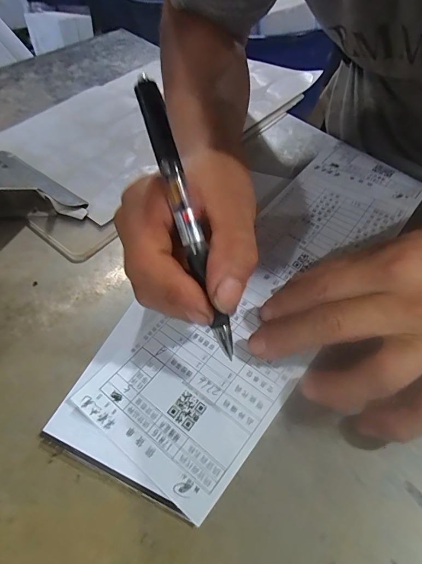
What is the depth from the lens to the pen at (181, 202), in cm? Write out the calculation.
Edges: (143, 73), (227, 356)
True span parallel to the image plane ≈ 14.3 cm
Apparent span = √((227 - 143)² + (356 - 73)²) = 295 px
Focal length ≈ 350 px
Depth = focal length · true span / apparent span = 350 · 14.3 / 295 = 17.0 cm
